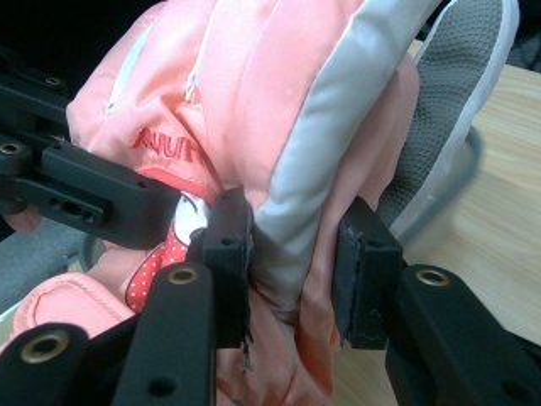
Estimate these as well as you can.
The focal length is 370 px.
how far is pixel <122, 148> from the glove seen at <273, 93> in real life
=> 4.6 cm.
Compare pixel <345, 254> with pixel <526, 58>: which one is closer to the camera?
=> Pixel <345, 254>.
Pixel <526, 58> is how far from pixel <183, 244>?
=> 156.0 cm.
